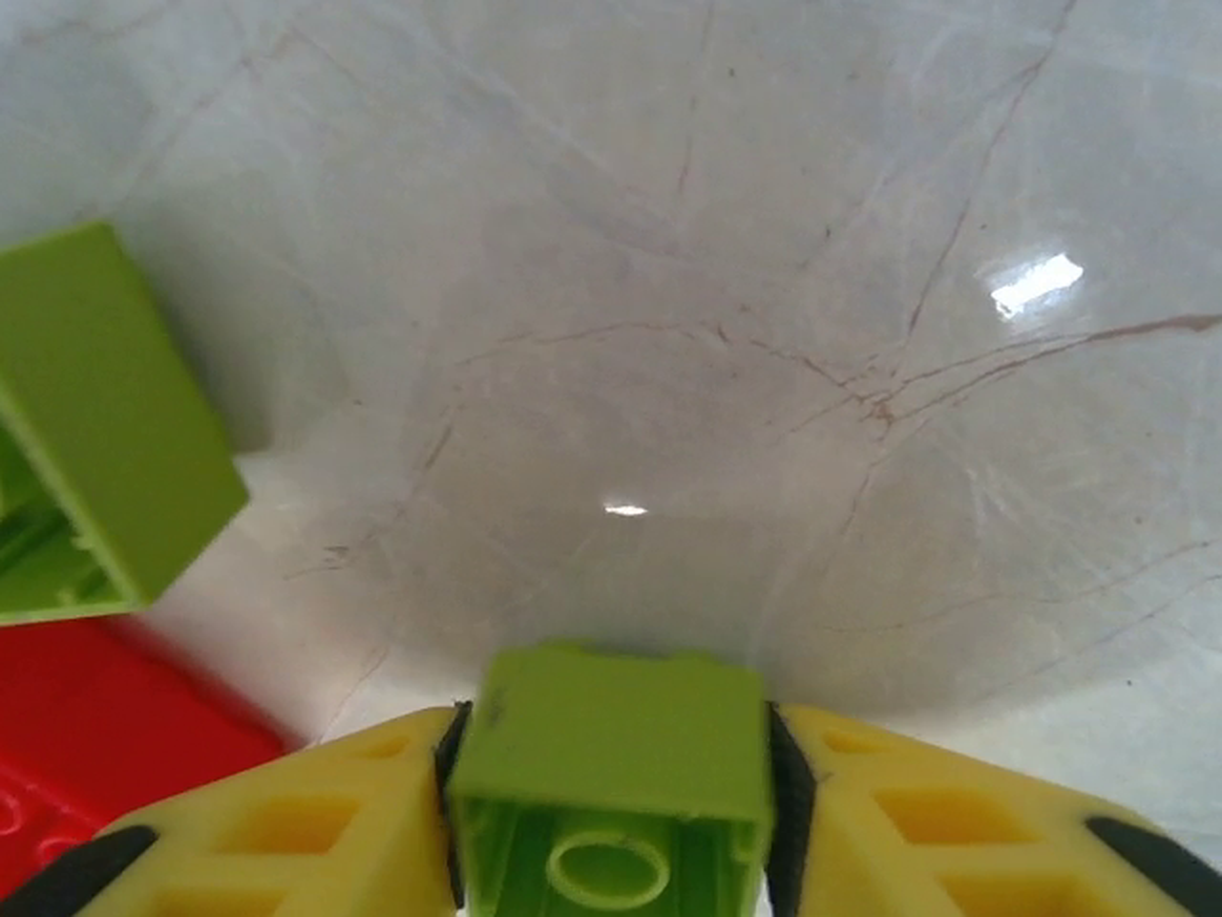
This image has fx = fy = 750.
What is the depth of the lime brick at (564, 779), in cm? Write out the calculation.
Actual size ≈ 3.3 cm
Endpoints: (449, 779), (772, 779)
Size in pixels = 772 − 449 = 323 px
Depth = focal length × actual size ÷ size in pixels = 750 × 3.3 ÷ 323 = 7.7 cm
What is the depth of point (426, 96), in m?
0.065
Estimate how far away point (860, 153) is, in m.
0.063
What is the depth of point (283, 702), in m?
0.107
